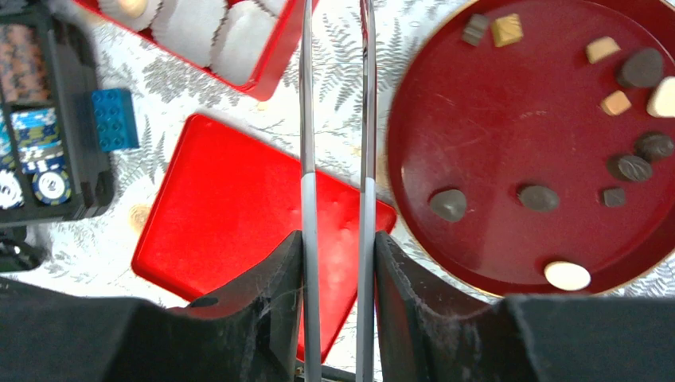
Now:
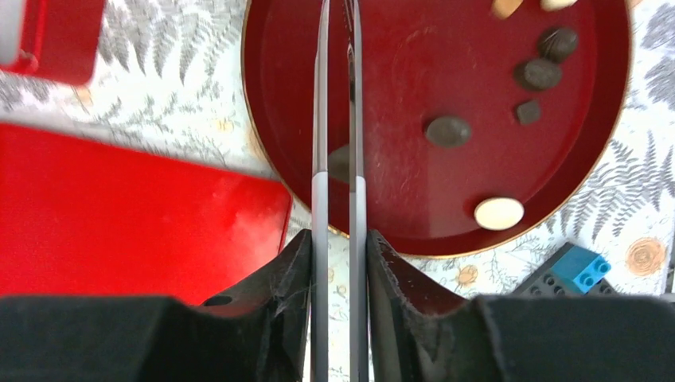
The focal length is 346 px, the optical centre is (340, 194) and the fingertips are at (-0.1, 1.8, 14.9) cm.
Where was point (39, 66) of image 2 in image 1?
[254, 88]
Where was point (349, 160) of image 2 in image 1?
[448, 198]
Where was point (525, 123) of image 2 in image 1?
[609, 206]
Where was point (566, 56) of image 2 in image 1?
[659, 158]
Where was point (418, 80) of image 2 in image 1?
[522, 151]
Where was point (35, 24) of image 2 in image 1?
[263, 62]
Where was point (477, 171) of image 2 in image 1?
[556, 236]
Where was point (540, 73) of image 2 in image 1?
[632, 167]
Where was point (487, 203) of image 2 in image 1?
[558, 264]
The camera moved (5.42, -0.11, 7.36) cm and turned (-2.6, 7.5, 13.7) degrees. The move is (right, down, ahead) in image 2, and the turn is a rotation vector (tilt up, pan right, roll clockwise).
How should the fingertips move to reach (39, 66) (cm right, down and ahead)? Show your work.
In image 1: (254, 88)
Lens distortion: small
Corrected for the turn = (254, 88) rotated by (2.6, -7.5, -13.7) degrees = (176, 96)
Parallax in x = 176 − 39 = 137 px
Pixels from centre = 176 − 340 = -164 px
Depth = (focal length × move right − pixels from centre × move ahead) / parallax = (346 × 5.42 − (-164) × 7.36) / 137 = (1875.32 − (-1207.04)) / 137 = 3082.36 / 137 = 22.5 cm
Right of the camera ≈ -19.9 cm
Down from the camera ≈ -8.5 cm
Offset = (right, down, depth) − fingertips = (-19.9, -8.5, 22.5) − (-0.1, 1.8, 14.9) = (-19.8, -10.3, 7.6) cm
Would closing now pinch that exact spot? no
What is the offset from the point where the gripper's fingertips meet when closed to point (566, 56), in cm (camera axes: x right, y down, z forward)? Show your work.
In image 1: (659, 158)
Lens distortion: small
Corrected for the turn = (659, 158) rotated by (2.6, -7.5, -13.7) degrees = (570, 84)
Parallax in y = 84 − 56 = 28 px
Pixels from centre = 84 − 194 = -110 px
Depth = (focal length × move down − pixels from centre × move ahead) / parallax = (346 × (-0.11) − (-110) × 7.36) / 28 = (-38.06 − (-809.6)) / 28 = 771.54 / 28 = 27.6 cm
Right of the camera ≈ 18.3 cm
Down from the camera ≈ -11.3 cm
Offset = (right, down, depth) − fingertips = (18.3, -11.3, 27.6) − (-0.1, 1.8, 14.9) = (18.4, -13.1, 12.7) cm
Would closing now pinch that exact spot? no
